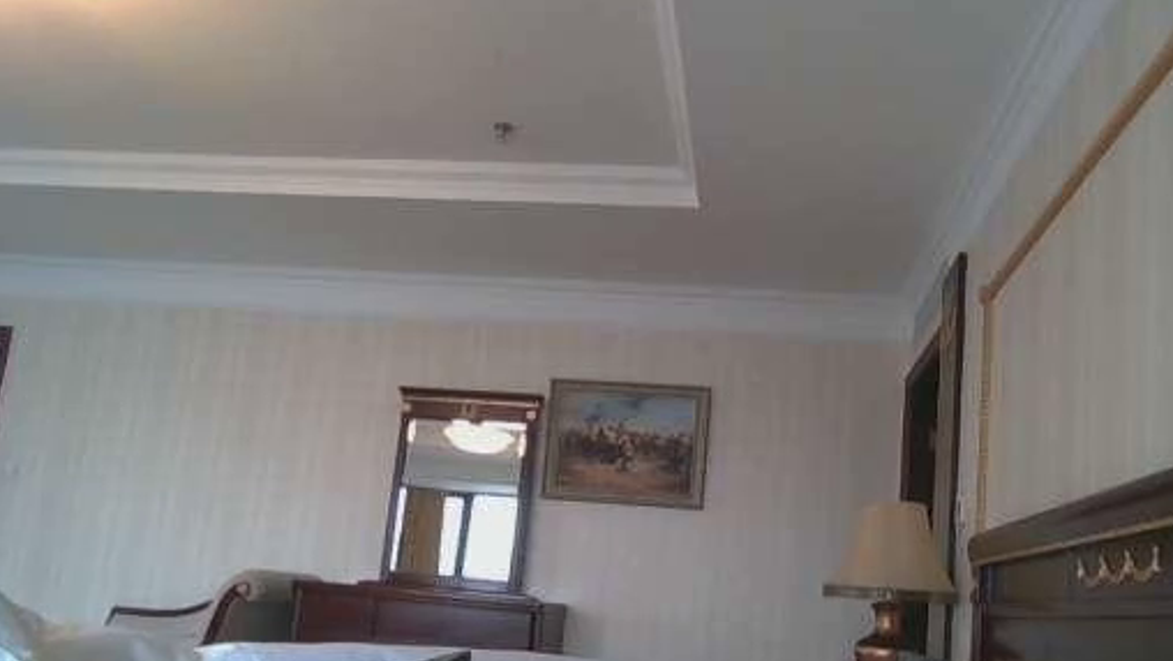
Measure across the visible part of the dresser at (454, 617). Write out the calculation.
Physical size ≈ 115.3 cm
Opposite edges: (294, 610), (562, 622)
Apparent size = √((562 - 294)² + (622 - 610)²) = 268 px
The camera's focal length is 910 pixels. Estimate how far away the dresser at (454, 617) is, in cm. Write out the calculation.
Distance from the camera = focal length · physical size / apparent size = 910 · 115.3 / 268 = 391.5 cm
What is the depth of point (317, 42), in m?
2.806
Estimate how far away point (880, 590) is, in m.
2.777
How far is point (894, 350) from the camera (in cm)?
424.4
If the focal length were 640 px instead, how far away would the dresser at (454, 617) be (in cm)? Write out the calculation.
Distance from the camera = focal length · physical size / apparent size = 640 · 115.3 / 268 = 275.3 cm
